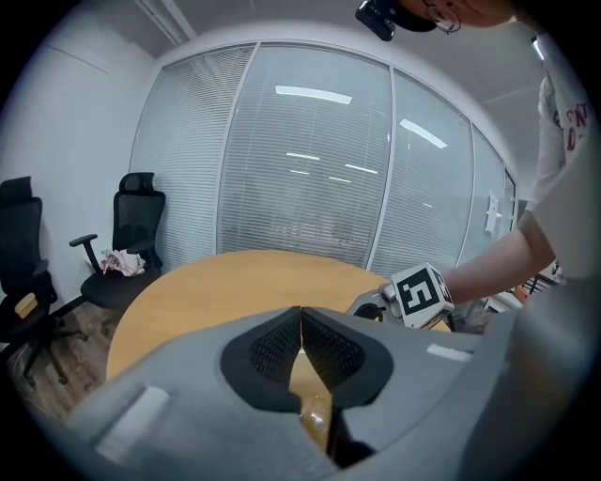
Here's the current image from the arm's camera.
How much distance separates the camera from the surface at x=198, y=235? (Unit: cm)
The depth is 92.5 centimetres.

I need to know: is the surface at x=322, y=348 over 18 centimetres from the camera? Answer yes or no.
no

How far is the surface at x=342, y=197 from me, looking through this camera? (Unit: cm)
The surface at x=342, y=197 sits about 88.0 centimetres away.

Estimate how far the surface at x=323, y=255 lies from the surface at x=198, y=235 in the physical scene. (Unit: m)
Looks like 0.927 metres.

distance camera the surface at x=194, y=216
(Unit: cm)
Its depth is about 89.4 centimetres.

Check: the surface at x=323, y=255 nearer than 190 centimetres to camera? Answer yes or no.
yes

